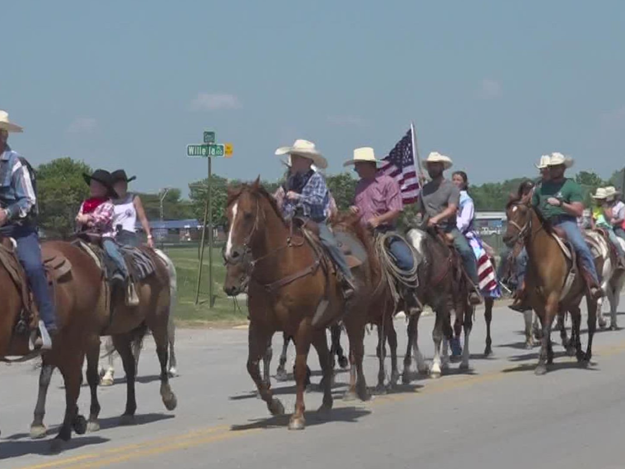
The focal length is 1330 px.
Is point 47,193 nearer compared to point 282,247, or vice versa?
point 282,247

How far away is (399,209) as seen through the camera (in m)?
16.3

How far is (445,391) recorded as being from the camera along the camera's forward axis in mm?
15915

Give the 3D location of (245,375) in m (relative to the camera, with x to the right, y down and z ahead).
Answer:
(-0.93, 1.94, 18.31)

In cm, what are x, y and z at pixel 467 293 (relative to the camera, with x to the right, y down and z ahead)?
(215, 82, 1843)

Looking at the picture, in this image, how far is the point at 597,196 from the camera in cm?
2624

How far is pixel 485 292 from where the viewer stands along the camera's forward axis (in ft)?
64.0

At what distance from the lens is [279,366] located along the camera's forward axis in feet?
58.7

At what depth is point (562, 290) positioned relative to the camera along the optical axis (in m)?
17.8

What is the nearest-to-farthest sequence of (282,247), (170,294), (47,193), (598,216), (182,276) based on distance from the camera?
(282,247) < (170,294) < (598,216) < (182,276) < (47,193)

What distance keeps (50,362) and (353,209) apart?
4.56 meters

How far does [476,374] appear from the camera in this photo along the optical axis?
1768cm

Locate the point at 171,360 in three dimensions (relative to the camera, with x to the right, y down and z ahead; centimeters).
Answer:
(-189, 169, 1785)

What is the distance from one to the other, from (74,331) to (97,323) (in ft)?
1.94

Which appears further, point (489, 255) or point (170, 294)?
point (489, 255)

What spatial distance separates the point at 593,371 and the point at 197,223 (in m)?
47.9

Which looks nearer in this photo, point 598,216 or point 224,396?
point 224,396

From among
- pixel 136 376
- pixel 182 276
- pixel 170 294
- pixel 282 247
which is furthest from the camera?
pixel 182 276

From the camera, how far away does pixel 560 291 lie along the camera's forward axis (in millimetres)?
17735

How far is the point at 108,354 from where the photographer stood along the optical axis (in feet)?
57.4

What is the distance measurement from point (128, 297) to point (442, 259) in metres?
5.13

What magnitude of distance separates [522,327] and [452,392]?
34.1ft

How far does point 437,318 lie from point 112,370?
4376 millimetres
